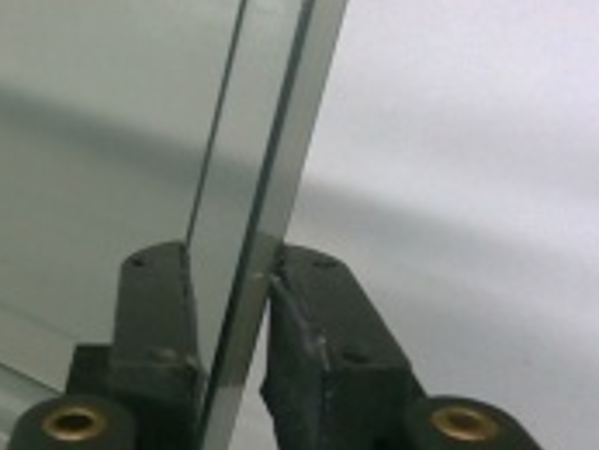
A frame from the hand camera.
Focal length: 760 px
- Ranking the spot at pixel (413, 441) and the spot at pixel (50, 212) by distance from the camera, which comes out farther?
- the spot at pixel (50, 212)
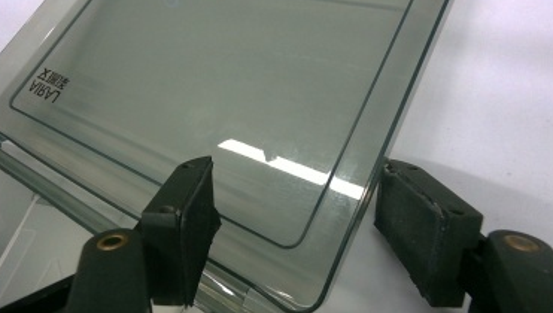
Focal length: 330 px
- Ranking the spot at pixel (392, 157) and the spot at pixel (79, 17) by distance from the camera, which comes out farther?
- the spot at pixel (79, 17)
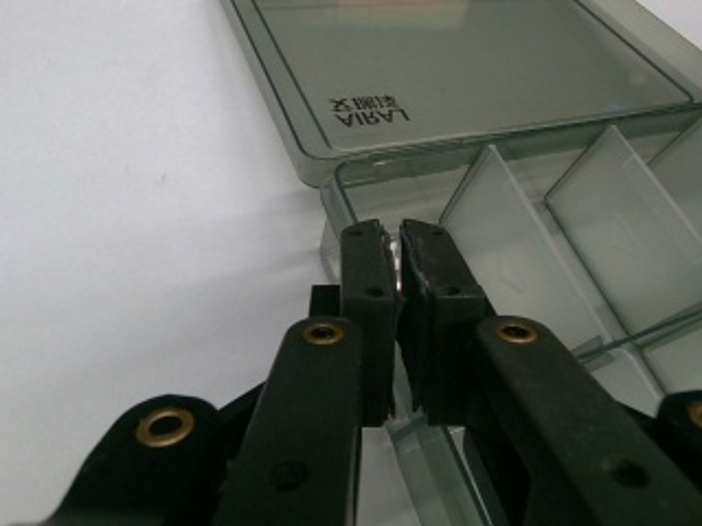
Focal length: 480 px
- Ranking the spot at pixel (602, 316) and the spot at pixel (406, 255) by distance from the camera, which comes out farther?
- the spot at pixel (602, 316)
